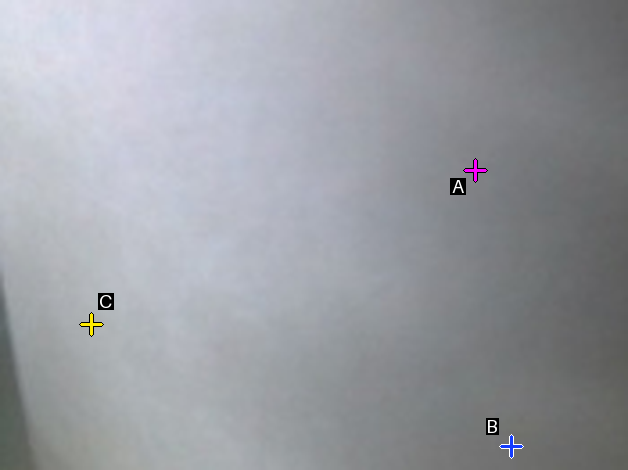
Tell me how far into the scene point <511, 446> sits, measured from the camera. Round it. 5 cm
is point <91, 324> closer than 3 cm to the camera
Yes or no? no
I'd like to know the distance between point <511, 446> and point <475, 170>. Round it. 2 cm
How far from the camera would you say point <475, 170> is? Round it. 4 cm
